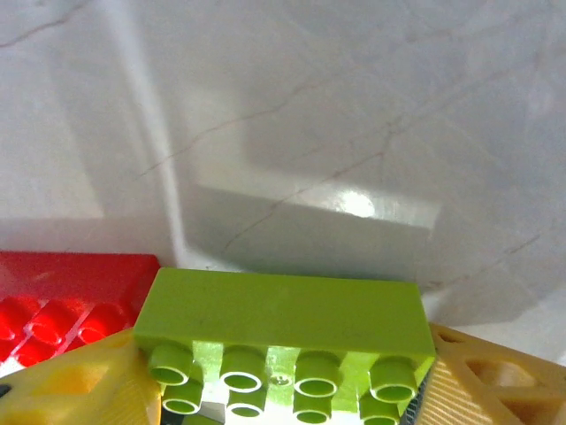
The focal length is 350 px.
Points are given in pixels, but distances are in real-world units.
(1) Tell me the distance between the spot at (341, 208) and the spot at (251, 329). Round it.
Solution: about 0.03 m
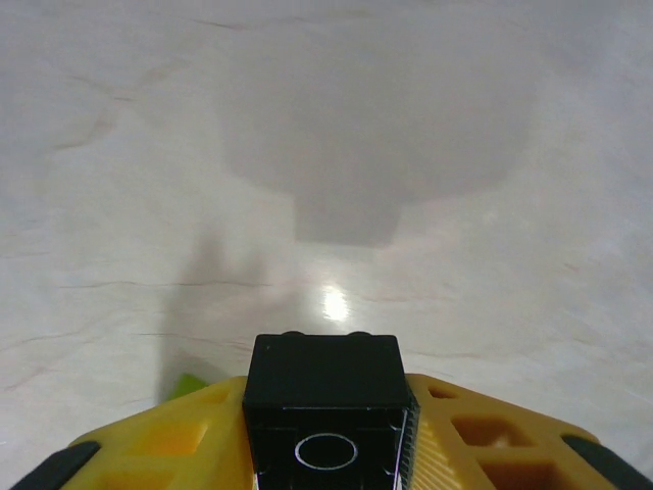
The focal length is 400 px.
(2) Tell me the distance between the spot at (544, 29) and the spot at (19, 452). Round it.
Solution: about 0.28 m
